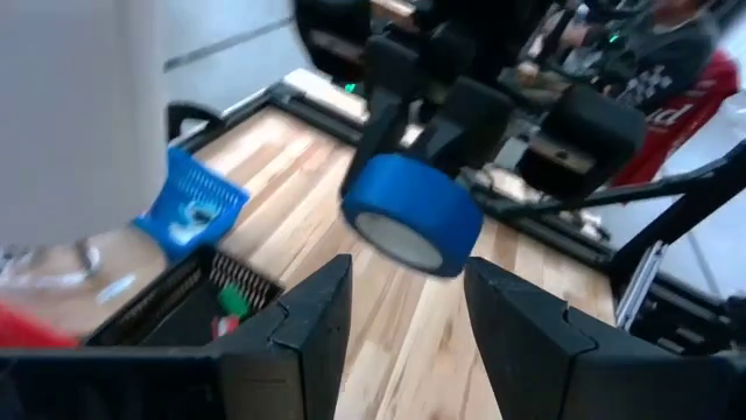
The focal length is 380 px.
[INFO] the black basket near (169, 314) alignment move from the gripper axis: Left: 23.2 cm / down: 18.4 cm
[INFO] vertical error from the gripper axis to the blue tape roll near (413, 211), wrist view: Up: 0.5 cm
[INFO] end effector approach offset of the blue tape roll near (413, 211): 4.3 cm
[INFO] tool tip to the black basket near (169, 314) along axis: 24.4 cm
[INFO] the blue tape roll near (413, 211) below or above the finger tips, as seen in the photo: Above
